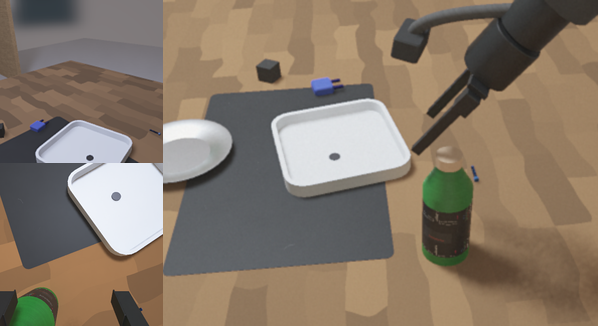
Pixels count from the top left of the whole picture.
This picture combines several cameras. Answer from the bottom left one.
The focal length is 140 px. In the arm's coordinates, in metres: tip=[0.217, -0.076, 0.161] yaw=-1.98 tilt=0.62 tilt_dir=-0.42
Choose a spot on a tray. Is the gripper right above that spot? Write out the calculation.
Tray: at (137, 205)
Where the gripper would land if lowered straight down: (64, 281)
Offset right in the picture: about 0.141 m
Offset up in the picture: about 0.141 m
Picture right, in the arm's axes = (cos(yaw), sin(yaw)) = (cos(-1.98), sin(-1.98)) = (-0.398, -0.917)
Picture up, in the arm's axes = (-sin(yaw), cos(yaw)) = (0.917, -0.398)
Move = offset right * picture right + offset up * picture up = 0.141 * (-0.398, -0.917) + 0.141 * (0.917, -0.398) = (0.073, -0.185) m
Target = tip + move = (0.217, -0.076) + (0.073, -0.185) = (0.290, -0.261) m
Distance to move = sqrt(0.073^2 + (-0.185)^2) = 0.199 m
Lined up (within 0.02 m)? 0.199 >= 0.02, so no
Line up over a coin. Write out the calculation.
Coin: at (116, 196)
Where the gripper would land if lowered straight down: (64, 281)
Offset right in the picture: about 0.100 m
Offset up in the picture: about 0.159 m
Picture right, in the arm's axes = (cos(yaw), sin(yaw)) = (cos(-1.98), sin(-1.98)) = (-0.398, -0.917)
Picture up, in the arm's axes = (-sin(yaw), cos(yaw)) = (0.917, -0.398)
Move = offset right * picture right + offset up * picture up = 0.100 * (-0.398, -0.917) + 0.159 * (0.917, -0.398) = (0.106, -0.155) m
Target = tip + move = (0.217, -0.076) + (0.106, -0.155) = (0.323, -0.231) m
Distance to move = sqrt(0.106^2 + (-0.155)^2) = 0.188 m
Lined up before the move (within 0.02 m)? 0.188 >= 0.02, so no
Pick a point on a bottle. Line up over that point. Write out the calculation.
Bottle: at (36, 308)
Where the gripper would land if lowered straight down: (64, 281)
Offset right in the picture: about -0.026 m
Offset up in the picture: about -0.018 m
Picture right, in the arm's axes = (cos(yaw), sin(yaw)) = (cos(-1.98), sin(-1.98)) = (-0.398, -0.917)
Picture up, in the arm's axes = (-sin(yaw), cos(yaw)) = (0.917, -0.398)
Move = offset right * picture right + offset up * picture up = -0.026 * (-0.398, -0.917) + (-0.018) * (0.917, -0.398) = (-0.006, 0.031) m
Target = tip + move = (0.217, -0.076) + (-0.006, 0.031) = (0.211, -0.045) m
Distance to move = sqrt((-0.006)^2 + 0.031^2) = 0.032 m
Lined up before the move (within 0.02 m)? 0.032 >= 0.02, so no
